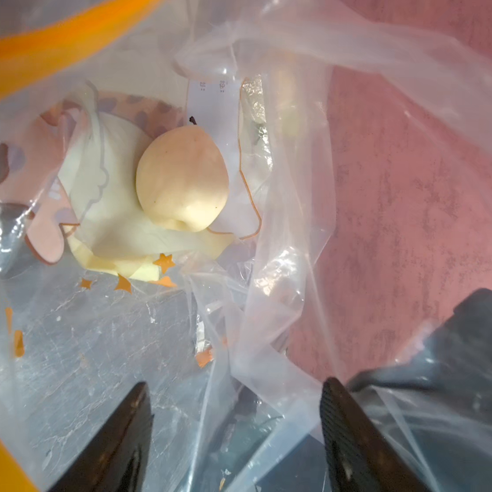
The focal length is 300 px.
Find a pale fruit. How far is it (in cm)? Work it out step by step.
Location: (183, 176)
Edge pixels: (138, 198), (225, 165)
Apparent size = √((225 − 138)² + (198 − 165)²) = 93 px
Actual size ≈ 7.3 cm
Depth = focal length × actual size / apparent size = 300 × 7.3 / 93 = 23.5 cm
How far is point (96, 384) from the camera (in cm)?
22.6
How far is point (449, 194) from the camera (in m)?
0.538
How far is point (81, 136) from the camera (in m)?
0.191
